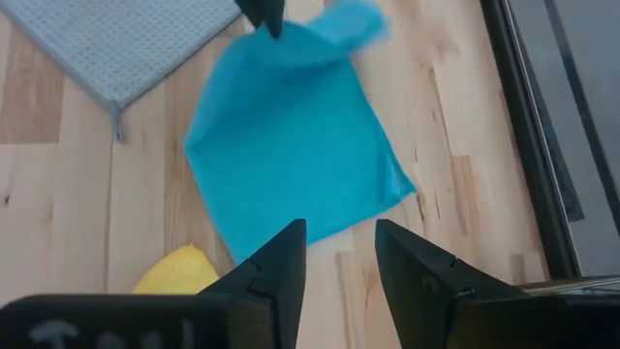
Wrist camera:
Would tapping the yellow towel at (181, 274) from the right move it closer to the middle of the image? No
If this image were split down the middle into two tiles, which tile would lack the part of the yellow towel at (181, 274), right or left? Right
